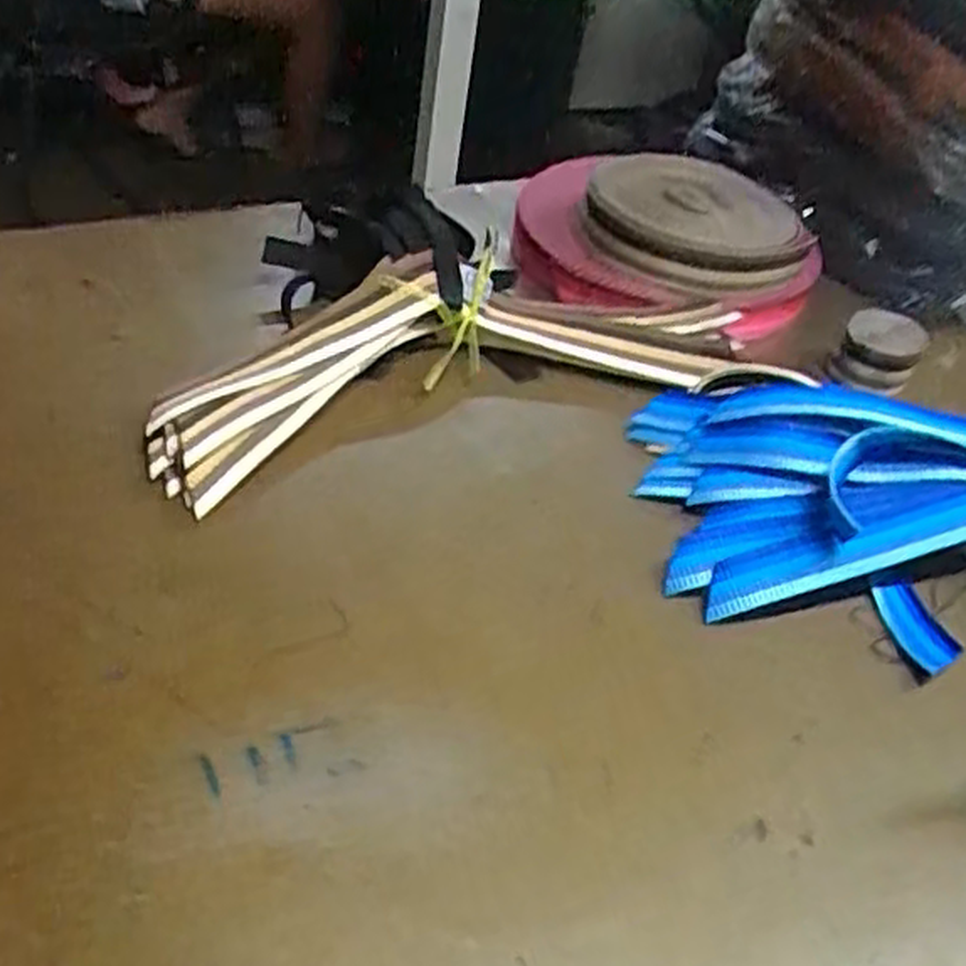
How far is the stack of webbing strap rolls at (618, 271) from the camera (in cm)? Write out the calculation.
Opposite edges: (514, 209), (820, 273)
True size ≈ 19.9 cm
Size in the image = √((820 - 514)² + (273 - 209)²) = 313 px
Focal length ≈ 980 px
Depth = focal length × true size / size in the image = 980 × 19.9 / 313 = 62.3 cm
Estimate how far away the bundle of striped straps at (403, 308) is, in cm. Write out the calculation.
Opposite edges: (142, 445), (741, 312)
True size ≈ 32.9 cm
Size in the image = √((741 - 142)² + (445 - 312)²) = 614 px
Depth = focal length × true size / size in the image = 980 × 32.9 / 614 = 52.5 cm
